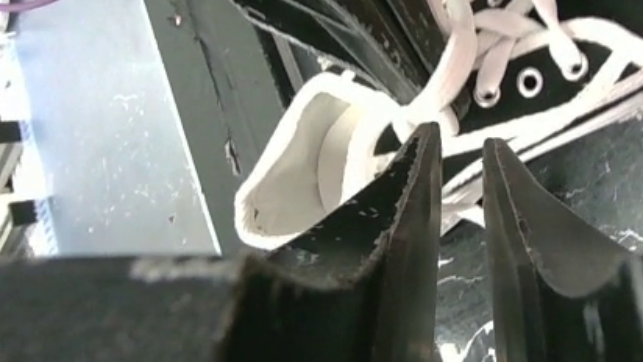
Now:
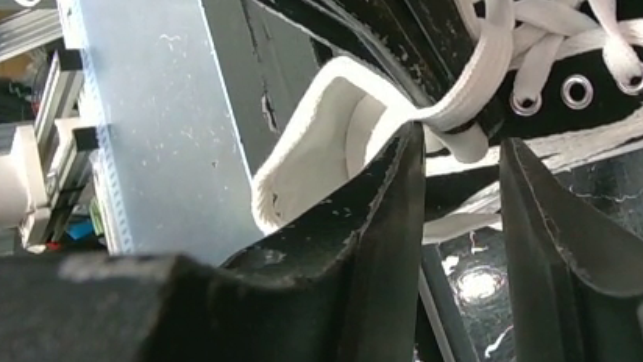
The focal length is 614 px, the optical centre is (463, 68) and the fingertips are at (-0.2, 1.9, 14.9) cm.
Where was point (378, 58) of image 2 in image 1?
[359, 56]
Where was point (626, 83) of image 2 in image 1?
[569, 71]
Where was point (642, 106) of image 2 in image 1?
[583, 89]
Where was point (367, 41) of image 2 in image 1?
[351, 37]
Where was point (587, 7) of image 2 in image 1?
[534, 12]
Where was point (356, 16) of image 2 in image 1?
[346, 8]
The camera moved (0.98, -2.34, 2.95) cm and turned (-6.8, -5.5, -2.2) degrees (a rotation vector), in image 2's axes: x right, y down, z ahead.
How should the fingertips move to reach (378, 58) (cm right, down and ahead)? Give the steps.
In image 1: (359, 56)
Lens distortion: small
With the camera's turn undone = (359, 56) rotated by (6.8, 5.5, 2.2) degrees = (420, -20)
Disparity in y = -20 - 58 = -78 px
Pixels from centre = -20 - 68 = -88 px
Depth = (focal length * move down - pixels from centre * move ahead) / disparity = (614 * (-2.34) - (-88) * 2.95) / (-78) = (-1436.76 - (-259.6)) / (-78) = -1177.16 / (-78) = 15.1 cm
Right of the camera = (x - centre x) * depth / focal length = (378 - 463) * 15.1 / 614 = -2.1 cm
Down from the camera = (y - centre y) * depth / focal length = (58 - 68) * 15.1 / 614 = -0.2 cm
From the fingertips = (right, down, depth) - fingertips = (-2.1, -0.2, 15.1) - (-0.2, 1.9, 14.9) = (-1.9, -2.1, 0.2) cm
Between the fingers? no
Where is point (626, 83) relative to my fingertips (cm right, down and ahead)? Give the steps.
In image 1: (569, 71)
Lens distortion: small
With the camera's turn undone = (569, 71) rotated by (6.8, 5.5, 2.2) degrees = (633, 2)
Disparity in y = 2 - 83 = -81 px
Pixels from centre = 2 - 68 = -66 px
Depth = (focal length * move down - pixels from centre * move ahead) / disparity = (614 * (-2.34) - (-66) * 2.95) / (-81) = (-1436.76 - (-194.7)) / (-81) = -1242.06 / (-81) = 15.3 cm
Right of the camera = (x - centre x) * depth / focal length = (626 - 463) * 15.3 / 614 = 4.1 cm
Down from the camera = (y - centre y) * depth / focal length = (83 - 68) * 15.3 / 614 = 0.4 cm
From the fingertips = (right, down, depth) - fingertips = (4.1, 0.4, 15.3) - (-0.2, 1.9, 14.9) = (4.3, -1.5, 0.4) cm
Between the fingers? maybe
